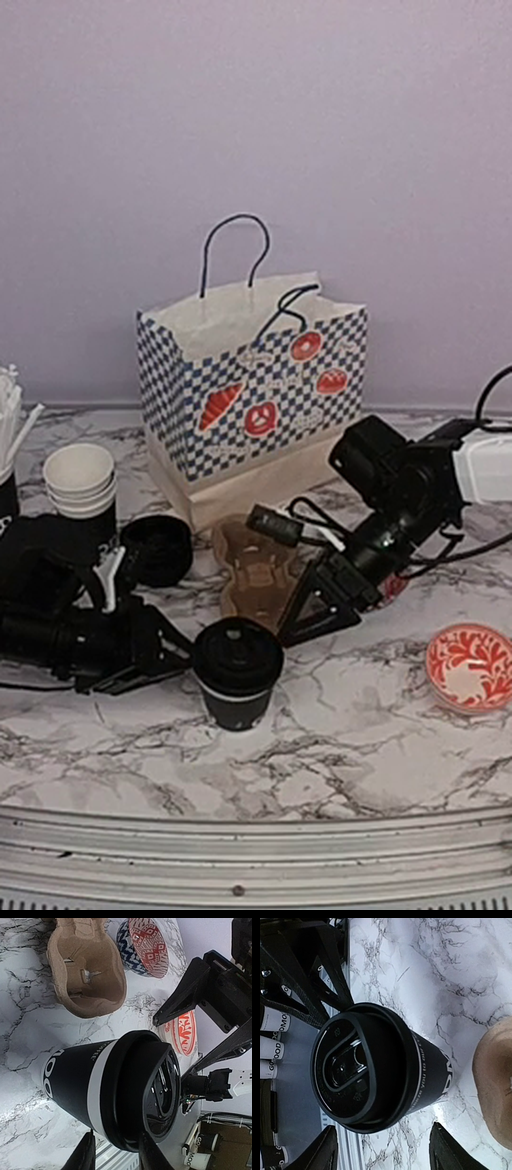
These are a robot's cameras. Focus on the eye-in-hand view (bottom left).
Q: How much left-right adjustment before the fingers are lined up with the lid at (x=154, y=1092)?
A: right by 2 cm
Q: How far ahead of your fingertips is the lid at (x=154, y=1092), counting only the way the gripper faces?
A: 2 cm
